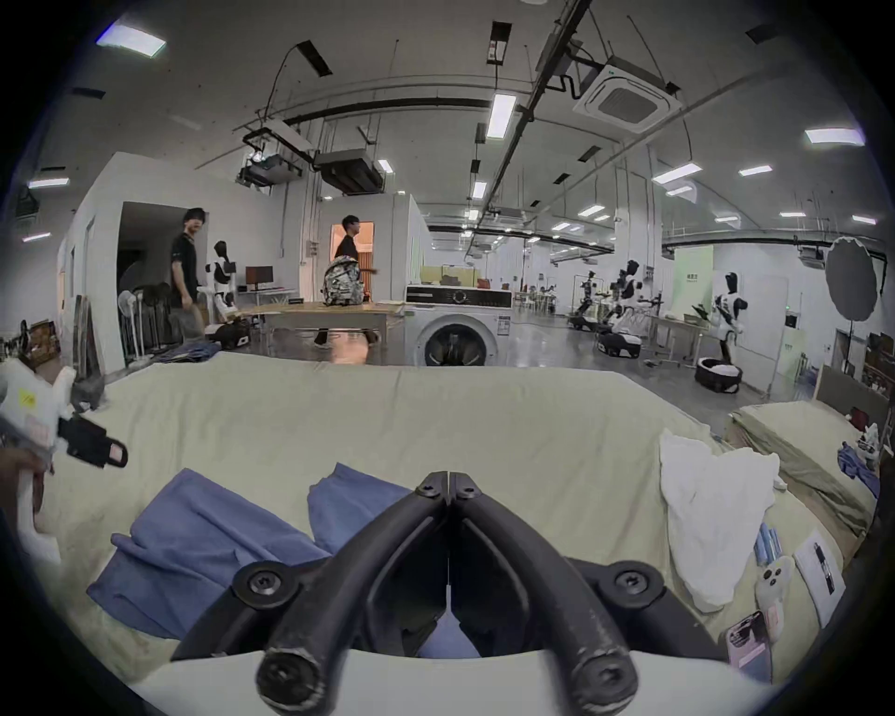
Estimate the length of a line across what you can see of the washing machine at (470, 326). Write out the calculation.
True span ≈ 58.3 cm
Endpoints: (404, 324), (510, 328)
Span in the image = √((510 - 404)² + (328 - 324)²) = 106 px
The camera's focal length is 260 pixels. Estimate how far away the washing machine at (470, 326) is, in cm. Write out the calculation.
Distance = focal length · true span / span in the image = 260 · 58.3 / 106 = 143.0 cm
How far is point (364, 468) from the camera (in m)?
0.396
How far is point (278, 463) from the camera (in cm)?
37.2
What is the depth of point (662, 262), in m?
4.856
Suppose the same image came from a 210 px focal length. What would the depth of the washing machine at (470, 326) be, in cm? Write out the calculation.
Distance = focal length · true span / span in the image = 210 · 58.3 / 106 = 115.5 cm
